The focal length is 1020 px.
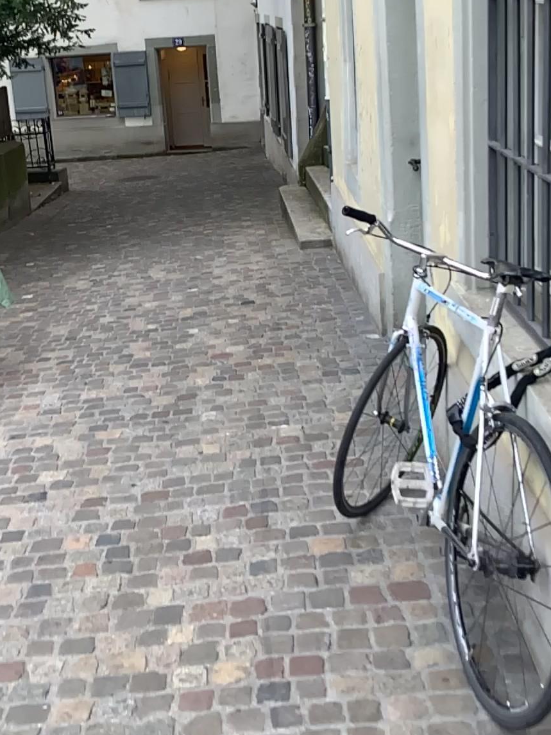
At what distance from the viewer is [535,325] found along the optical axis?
2.71 metres

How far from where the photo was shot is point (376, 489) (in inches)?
141

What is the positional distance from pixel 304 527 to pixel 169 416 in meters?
1.34

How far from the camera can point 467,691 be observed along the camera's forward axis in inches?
98.8

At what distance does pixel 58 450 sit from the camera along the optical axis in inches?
170

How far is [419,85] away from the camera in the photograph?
143 inches

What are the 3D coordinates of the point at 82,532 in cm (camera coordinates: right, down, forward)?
(-66, 56, 352)

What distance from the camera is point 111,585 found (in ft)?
10.3

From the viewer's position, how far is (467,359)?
133 inches

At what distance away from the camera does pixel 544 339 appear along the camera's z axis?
105 inches

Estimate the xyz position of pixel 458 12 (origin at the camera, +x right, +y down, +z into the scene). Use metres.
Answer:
(0.56, -1.08, 3.07)

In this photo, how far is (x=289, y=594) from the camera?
2995 millimetres

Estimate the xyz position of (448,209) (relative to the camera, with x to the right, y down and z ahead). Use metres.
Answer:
(0.57, -0.52, 3.37)
